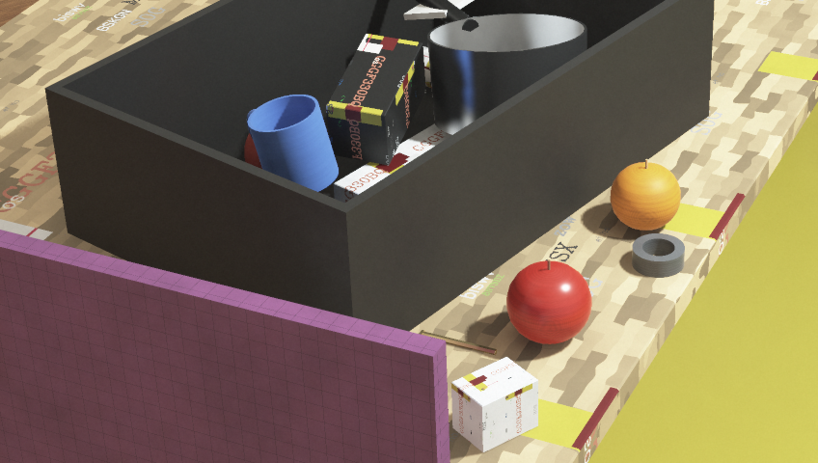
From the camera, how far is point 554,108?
1.915 meters

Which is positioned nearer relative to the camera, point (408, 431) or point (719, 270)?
point (408, 431)

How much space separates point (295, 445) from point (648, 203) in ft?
2.131

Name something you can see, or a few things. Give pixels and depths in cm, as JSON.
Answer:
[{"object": "hex key", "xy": [461, 343], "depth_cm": 181.3}, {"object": "box", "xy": [376, 98], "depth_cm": 199.6}]

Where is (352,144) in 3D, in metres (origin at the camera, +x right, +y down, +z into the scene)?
(-0.059, -0.091, 2.020)

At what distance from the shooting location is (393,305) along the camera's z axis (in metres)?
1.806

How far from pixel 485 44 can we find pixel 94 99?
44.8 cm

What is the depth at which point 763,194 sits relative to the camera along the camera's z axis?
3.222m

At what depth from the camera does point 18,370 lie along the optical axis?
1.499m

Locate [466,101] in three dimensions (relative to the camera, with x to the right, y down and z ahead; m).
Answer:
(0.060, -0.135, 2.017)

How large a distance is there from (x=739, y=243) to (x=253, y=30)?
1223 millimetres

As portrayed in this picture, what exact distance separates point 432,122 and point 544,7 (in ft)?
0.663

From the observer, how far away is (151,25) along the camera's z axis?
2.428 m

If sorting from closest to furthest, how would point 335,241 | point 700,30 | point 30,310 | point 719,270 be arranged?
1. point 30,310
2. point 335,241
3. point 700,30
4. point 719,270

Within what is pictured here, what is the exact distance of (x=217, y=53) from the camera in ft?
6.857

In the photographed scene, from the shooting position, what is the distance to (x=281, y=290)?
1816 mm

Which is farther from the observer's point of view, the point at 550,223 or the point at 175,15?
the point at 175,15

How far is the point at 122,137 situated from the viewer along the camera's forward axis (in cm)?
187.6
